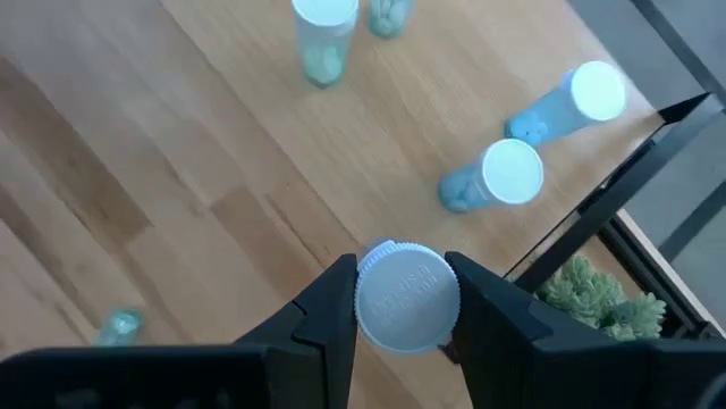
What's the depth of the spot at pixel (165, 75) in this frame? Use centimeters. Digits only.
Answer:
33.4
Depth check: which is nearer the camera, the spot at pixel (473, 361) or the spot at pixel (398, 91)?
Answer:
spot at pixel (473, 361)
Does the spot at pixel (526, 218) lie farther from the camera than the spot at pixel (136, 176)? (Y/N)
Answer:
N.
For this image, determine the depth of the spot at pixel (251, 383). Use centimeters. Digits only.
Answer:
3.6
